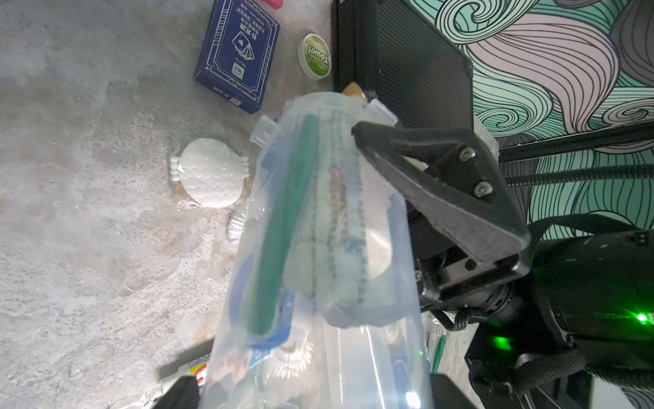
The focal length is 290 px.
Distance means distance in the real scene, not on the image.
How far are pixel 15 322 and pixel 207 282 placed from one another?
0.402ft

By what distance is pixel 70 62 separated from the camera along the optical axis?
0.193 meters

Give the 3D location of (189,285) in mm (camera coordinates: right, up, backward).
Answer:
(-118, -66, -235)

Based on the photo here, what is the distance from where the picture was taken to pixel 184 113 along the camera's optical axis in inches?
9.55

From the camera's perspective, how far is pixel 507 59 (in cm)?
55.8

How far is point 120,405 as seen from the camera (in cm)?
19.6

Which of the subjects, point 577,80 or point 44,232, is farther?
point 577,80

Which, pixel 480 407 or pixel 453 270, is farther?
pixel 480 407

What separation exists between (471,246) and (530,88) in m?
0.647

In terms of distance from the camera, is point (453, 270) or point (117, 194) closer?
point (453, 270)

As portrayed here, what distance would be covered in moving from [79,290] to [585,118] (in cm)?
91.1

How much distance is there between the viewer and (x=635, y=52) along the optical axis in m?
0.512

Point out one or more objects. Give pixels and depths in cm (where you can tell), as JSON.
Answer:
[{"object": "table", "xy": [15, 226], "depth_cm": 16.7}, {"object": "dark-blue card box", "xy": [235, 48], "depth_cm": 26.0}, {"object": "clear tumbler", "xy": [346, 341]}, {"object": "green handle", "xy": [280, 226]}]

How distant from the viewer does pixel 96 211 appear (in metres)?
0.196

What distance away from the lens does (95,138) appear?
0.653 feet

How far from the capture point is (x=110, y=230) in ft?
0.658

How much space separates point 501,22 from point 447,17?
0.275 feet

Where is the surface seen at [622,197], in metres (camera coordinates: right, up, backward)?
(0.665, 0.013, -0.701)
